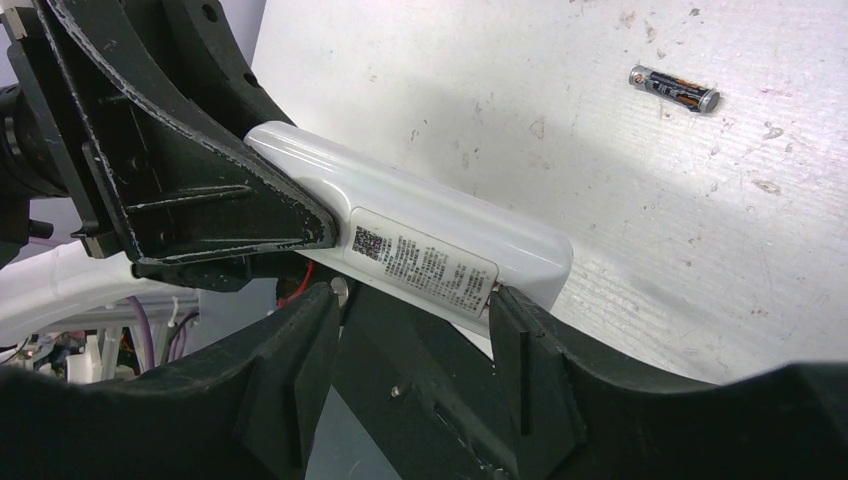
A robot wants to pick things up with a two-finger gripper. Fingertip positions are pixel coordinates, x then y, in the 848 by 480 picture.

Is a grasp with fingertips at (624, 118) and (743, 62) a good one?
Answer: No

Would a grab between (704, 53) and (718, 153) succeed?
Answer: No

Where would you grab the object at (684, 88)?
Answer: [[653, 120], [696, 55]]

